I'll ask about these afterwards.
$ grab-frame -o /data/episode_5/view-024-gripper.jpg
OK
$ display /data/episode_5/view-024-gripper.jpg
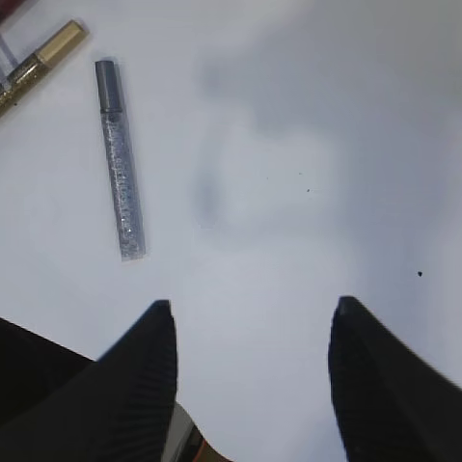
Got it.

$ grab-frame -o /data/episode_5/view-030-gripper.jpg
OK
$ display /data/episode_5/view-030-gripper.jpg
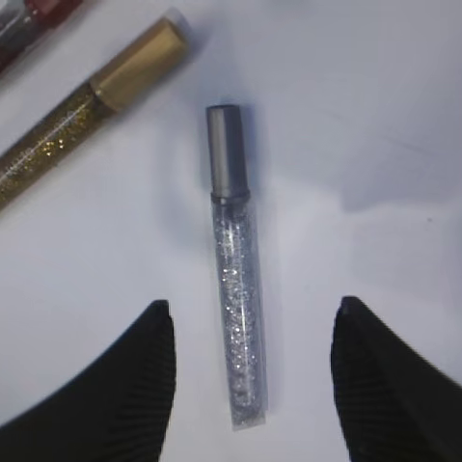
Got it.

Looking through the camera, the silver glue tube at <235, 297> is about 172 mm away.
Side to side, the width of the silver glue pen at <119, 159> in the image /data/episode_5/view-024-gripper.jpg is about 16 mm.
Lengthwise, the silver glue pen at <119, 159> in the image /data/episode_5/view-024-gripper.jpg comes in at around 130 mm.
